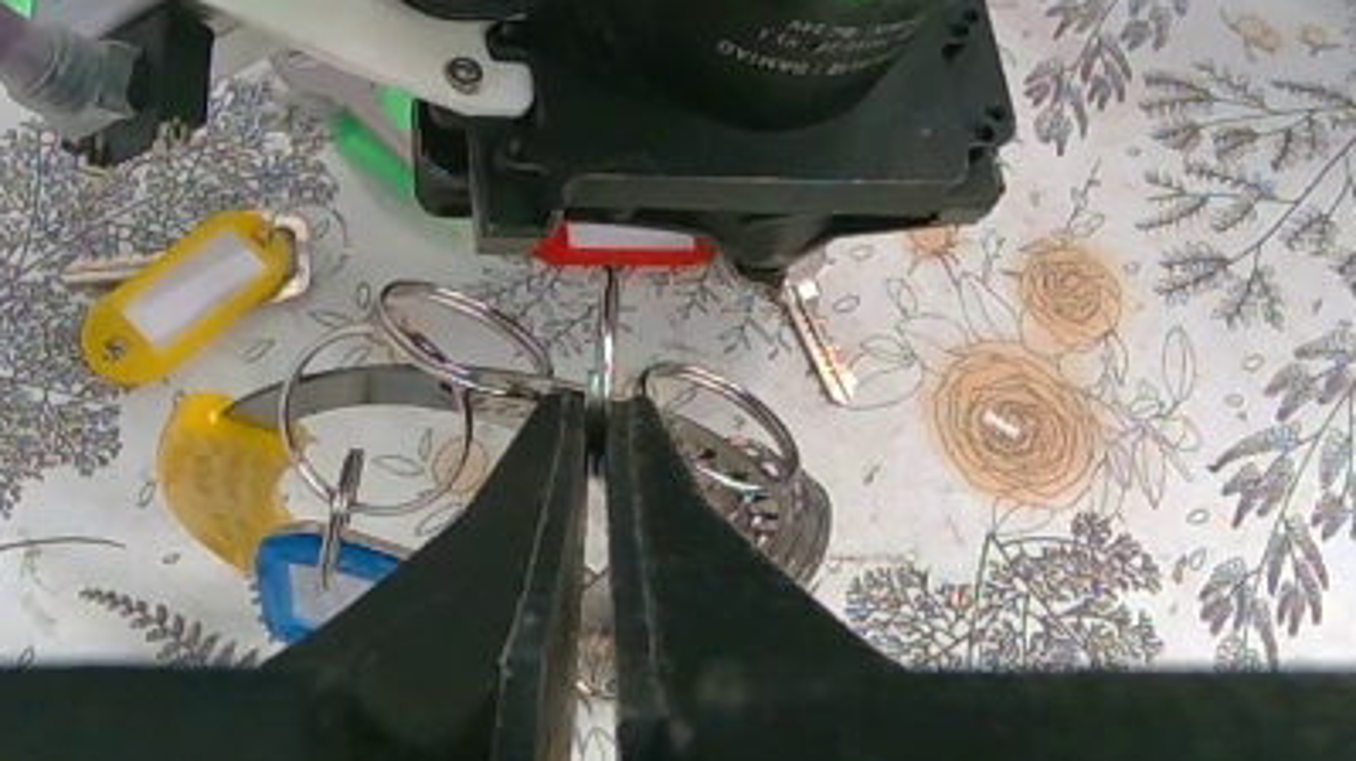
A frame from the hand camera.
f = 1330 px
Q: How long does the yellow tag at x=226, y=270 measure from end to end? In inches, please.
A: about 1.9 in
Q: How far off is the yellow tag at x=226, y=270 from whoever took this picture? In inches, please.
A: about 11.3 in
